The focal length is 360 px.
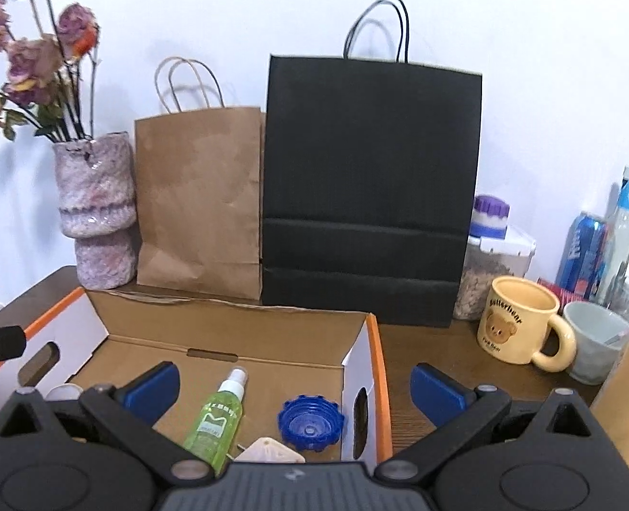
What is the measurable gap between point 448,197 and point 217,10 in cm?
42.5

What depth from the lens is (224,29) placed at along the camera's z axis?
1.442 ft

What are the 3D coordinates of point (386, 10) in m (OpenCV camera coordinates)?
(0.106, -0.354, 0.415)

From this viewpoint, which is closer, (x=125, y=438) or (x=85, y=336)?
(x=125, y=438)

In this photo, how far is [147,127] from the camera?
0.465 m

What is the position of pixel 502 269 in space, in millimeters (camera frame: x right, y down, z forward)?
(248, 14, 423)

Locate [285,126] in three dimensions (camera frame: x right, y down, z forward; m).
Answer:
(-0.032, -0.149, 0.389)

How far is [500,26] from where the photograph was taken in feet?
1.315

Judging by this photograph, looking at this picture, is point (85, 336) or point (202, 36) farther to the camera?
point (202, 36)

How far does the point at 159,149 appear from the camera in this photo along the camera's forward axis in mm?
466

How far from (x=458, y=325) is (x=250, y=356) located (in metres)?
0.278

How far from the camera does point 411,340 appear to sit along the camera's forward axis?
41.6 centimetres

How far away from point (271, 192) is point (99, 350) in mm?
277

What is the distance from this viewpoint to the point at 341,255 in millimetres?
430

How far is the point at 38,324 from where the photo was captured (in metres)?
0.267

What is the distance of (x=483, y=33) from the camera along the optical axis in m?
0.409

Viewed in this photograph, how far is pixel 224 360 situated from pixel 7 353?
0.244 meters

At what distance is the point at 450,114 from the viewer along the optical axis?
361 mm

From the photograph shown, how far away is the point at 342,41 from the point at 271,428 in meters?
0.485

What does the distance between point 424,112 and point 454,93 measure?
0.148ft

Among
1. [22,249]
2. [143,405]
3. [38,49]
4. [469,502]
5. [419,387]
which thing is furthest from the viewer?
[22,249]

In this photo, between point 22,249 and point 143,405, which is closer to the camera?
point 143,405

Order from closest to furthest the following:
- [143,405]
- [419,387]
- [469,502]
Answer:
[469,502], [143,405], [419,387]
